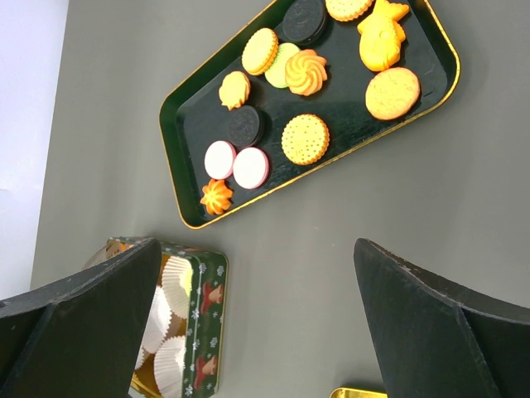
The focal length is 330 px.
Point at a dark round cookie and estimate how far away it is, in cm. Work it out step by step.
Position in the image: (245, 124)
Endpoints: (245, 105), (245, 147)
Span in the image = 147 - 105 = 42 px
True span ≈ 4.5 cm
Depth = focal length × true span / span in the image = 330 × 4.5 / 42 = 35.4 cm
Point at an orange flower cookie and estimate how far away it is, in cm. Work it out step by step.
Position in the image: (306, 75)
Endpoints: (306, 50), (306, 95)
Span in the image = 95 - 50 = 45 px
True span ≈ 4.2 cm
Depth = focal length × true span / span in the image = 330 × 4.2 / 45 = 30.8 cm
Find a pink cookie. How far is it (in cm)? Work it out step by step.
Position in the image: (251, 163)
Endpoints: (251, 147), (251, 188)
Span in the image = 188 - 147 = 41 px
True span ≈ 4.4 cm
Depth = focal length × true span / span in the image = 330 × 4.4 / 41 = 35.4 cm
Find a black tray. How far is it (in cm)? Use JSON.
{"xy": [194, 118], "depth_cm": 41.3}
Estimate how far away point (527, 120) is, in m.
0.222
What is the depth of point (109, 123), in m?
0.540
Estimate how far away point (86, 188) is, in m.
0.573
